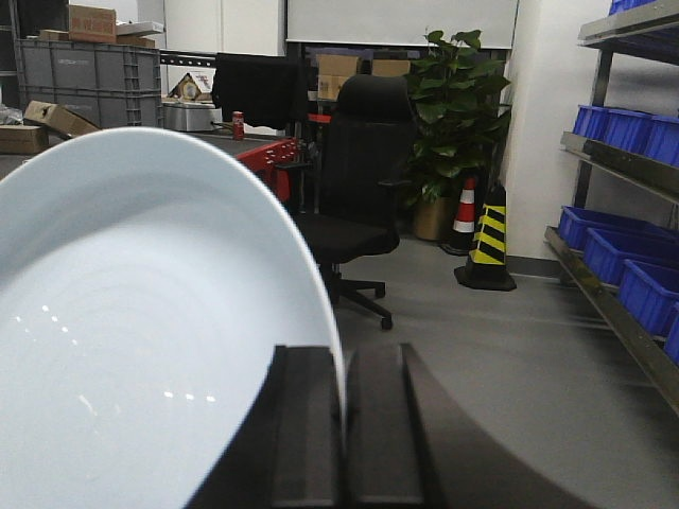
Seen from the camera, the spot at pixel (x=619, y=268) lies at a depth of 2.09 metres.
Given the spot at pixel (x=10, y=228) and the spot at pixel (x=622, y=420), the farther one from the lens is the spot at pixel (x=622, y=420).
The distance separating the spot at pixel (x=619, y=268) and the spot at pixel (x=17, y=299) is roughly 2.26 metres.
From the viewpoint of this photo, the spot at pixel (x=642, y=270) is 1.85 metres away.
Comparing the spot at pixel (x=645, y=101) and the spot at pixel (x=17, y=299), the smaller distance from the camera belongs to the spot at pixel (x=17, y=299).
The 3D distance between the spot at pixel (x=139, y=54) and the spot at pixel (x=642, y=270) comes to 2.32 metres.
